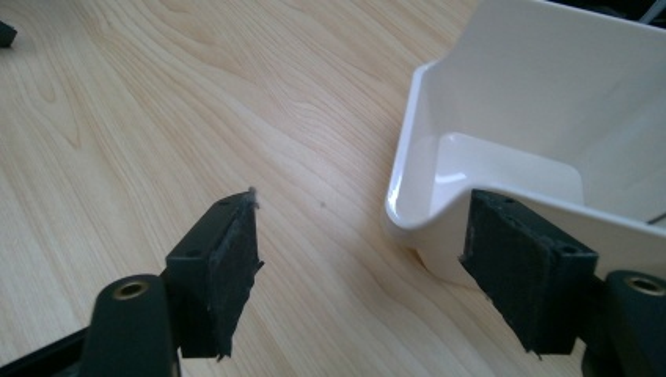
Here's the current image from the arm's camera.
Q: Quick one: depth of point (x=88, y=151)? I need it in cm.
A: 23.2 centimeters
Q: Checking: how far is point (x=358, y=181) from my camera right now? I need it in cm.
A: 25.1 centimeters
Q: Judging by depth only, is point (x=278, y=289) nearer to the viewer than point (x=245, y=123)?
A: yes
Q: What's the depth to point (x=263, y=156)? I need it in cm.
A: 25.0 centimeters
Q: Report the depth value at point (x=547, y=33). I need it in cm.
A: 22.3 centimeters
Q: What is the direct line distance between point (x=120, y=128) and point (x=88, y=151)? I need it in cm.
A: 2.6 centimeters
Q: Report the depth value at point (x=120, y=128). I need it in cm.
A: 24.5 centimeters
